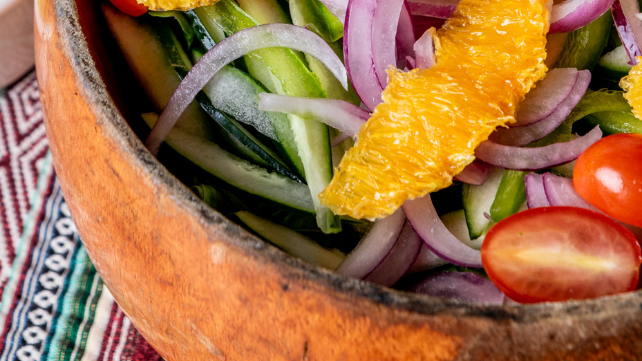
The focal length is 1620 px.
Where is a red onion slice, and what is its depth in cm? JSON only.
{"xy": [233, 54], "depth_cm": 36.9}
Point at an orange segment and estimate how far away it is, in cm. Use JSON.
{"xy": [446, 101], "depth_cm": 34.2}
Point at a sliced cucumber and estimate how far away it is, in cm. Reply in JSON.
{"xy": [282, 83], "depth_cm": 37.0}
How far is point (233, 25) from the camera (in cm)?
38.0
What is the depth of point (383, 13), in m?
0.359
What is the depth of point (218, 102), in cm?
37.4
